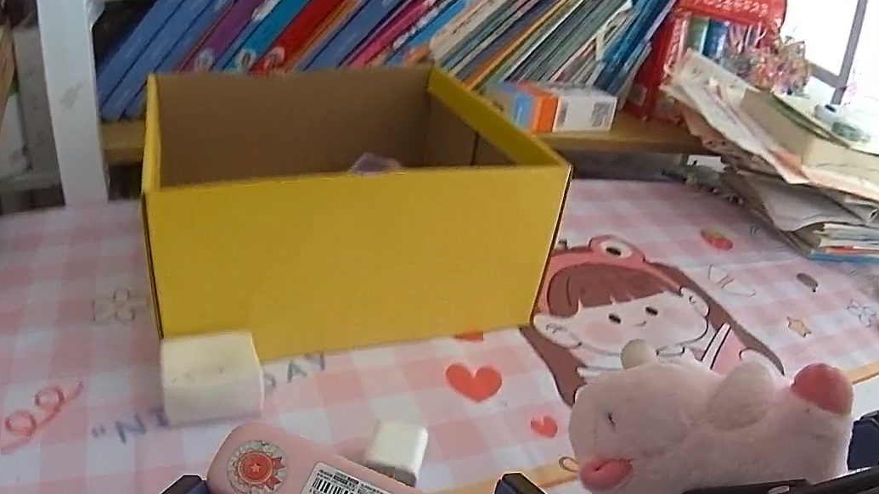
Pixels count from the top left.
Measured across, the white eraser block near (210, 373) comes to 5.2 centimeters.
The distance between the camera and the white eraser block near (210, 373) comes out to 32.0 centimeters.
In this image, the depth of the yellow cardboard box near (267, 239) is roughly 31.5 centimeters.
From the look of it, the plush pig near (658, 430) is 18.9 centimeters from the camera.
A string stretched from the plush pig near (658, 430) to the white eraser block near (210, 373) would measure 21.8 centimeters.
